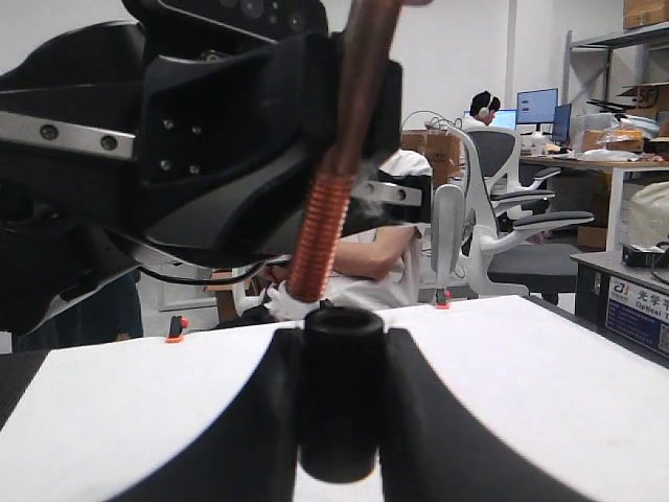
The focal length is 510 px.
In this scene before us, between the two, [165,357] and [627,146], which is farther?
[627,146]

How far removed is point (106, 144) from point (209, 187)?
0.143ft

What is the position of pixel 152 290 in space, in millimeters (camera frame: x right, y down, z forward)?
(-1013, 342, 2749)

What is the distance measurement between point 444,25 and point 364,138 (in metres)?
4.560

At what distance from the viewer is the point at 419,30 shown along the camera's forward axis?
4218 millimetres

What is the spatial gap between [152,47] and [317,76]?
0.429 ft

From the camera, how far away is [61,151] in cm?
14.1

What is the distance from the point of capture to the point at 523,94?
4487mm

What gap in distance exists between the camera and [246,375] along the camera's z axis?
492mm

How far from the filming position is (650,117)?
10.402 ft

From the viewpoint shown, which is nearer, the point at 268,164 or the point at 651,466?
the point at 268,164

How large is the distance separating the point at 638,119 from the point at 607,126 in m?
0.183

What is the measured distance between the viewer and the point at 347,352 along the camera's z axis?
99 millimetres

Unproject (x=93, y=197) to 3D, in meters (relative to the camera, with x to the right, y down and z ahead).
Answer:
(-0.070, -0.008, 0.145)

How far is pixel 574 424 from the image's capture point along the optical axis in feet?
1.342

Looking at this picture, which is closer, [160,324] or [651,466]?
[651,466]

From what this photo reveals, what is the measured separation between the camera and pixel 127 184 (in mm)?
146
